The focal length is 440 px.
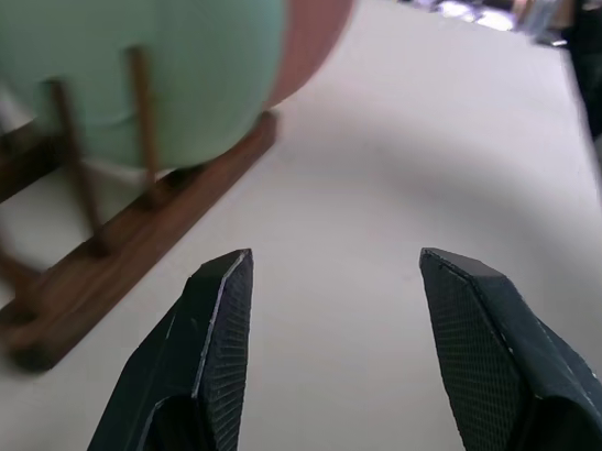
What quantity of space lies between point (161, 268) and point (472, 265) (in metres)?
0.153

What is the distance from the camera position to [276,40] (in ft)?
0.573

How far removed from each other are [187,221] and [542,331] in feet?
0.590

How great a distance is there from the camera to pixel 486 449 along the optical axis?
0.070 metres

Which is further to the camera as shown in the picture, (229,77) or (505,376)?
(229,77)

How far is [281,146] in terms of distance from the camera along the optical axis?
293 millimetres

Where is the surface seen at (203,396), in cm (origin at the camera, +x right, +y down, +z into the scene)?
(-1.4, 2.4, 6.1)

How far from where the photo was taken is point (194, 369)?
0.063 meters

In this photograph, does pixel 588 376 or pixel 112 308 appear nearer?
pixel 588 376

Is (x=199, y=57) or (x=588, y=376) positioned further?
(x=199, y=57)

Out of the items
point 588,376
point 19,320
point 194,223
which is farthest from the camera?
point 194,223

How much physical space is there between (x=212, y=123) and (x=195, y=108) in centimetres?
1.3

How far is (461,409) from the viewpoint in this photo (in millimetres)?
81

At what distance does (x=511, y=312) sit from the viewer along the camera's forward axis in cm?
6.9

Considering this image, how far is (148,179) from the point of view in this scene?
0.193 m

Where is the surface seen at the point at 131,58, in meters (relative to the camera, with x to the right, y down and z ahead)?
(-0.063, -0.062, 0.160)

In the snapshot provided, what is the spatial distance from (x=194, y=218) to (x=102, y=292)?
6.5 cm

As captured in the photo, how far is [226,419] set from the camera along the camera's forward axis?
0.233 ft

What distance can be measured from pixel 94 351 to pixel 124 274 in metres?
0.033

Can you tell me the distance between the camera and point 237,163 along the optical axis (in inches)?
10.02

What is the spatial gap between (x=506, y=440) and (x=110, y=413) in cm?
5.7

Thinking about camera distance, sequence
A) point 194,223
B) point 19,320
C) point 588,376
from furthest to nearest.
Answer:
point 194,223, point 19,320, point 588,376

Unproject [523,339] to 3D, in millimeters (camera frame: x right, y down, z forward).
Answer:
(33, 17, 64)
